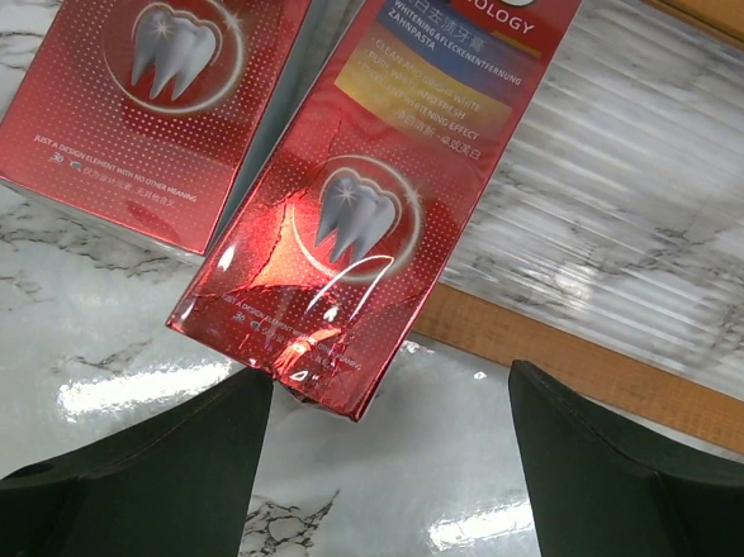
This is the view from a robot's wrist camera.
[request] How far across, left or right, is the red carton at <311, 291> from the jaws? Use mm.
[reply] 19mm left
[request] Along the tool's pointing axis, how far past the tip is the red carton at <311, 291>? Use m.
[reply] 0.005m
